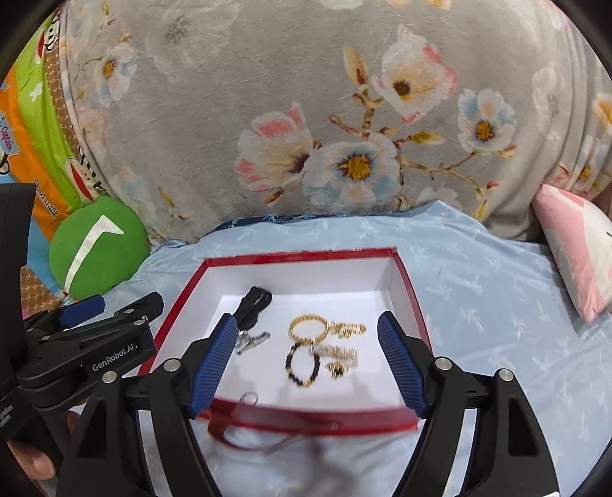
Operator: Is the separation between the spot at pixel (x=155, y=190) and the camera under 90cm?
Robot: Yes.
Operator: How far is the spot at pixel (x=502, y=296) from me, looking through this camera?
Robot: Approximately 33.0cm.
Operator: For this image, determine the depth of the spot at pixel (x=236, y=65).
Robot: Approximately 30.9cm.
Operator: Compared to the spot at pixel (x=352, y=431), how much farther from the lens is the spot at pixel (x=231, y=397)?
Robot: Approximately 5.9cm.
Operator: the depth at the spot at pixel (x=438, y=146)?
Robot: Approximately 40.0cm.
